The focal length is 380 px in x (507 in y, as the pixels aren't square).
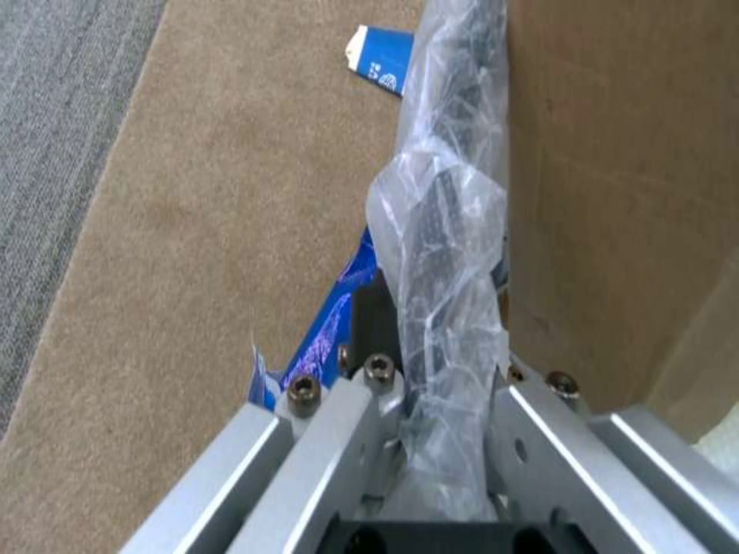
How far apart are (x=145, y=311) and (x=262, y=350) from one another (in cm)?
13.8

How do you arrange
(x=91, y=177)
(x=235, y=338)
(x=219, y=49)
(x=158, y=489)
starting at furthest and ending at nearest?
(x=219, y=49) > (x=91, y=177) > (x=235, y=338) > (x=158, y=489)

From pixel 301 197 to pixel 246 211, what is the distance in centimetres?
7.2

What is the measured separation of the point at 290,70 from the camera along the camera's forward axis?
1.900 ft

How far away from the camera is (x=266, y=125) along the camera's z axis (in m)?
0.54

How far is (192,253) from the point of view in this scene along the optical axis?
18.03 inches

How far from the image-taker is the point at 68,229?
0.45m

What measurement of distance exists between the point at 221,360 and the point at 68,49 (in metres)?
0.44

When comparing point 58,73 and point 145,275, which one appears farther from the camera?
point 58,73

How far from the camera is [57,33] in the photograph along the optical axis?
549 mm

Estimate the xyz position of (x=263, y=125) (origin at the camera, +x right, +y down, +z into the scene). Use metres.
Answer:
(-0.151, -0.164, 0.536)

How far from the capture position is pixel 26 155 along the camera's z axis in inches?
18.82

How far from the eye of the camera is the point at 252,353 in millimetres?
427

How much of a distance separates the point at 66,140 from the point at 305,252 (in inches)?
13.42

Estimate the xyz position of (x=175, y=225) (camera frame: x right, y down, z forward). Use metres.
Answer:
(-0.242, -0.050, 0.467)

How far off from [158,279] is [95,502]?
18.2 centimetres

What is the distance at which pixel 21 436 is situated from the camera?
1.208 ft

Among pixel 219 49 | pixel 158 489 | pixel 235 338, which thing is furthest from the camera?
pixel 219 49

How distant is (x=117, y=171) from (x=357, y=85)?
1.140 ft

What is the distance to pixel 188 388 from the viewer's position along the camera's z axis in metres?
0.41

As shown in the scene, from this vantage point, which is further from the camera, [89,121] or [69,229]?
[89,121]

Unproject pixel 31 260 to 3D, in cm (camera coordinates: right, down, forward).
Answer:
(-39.6, -1.6, 43.4)
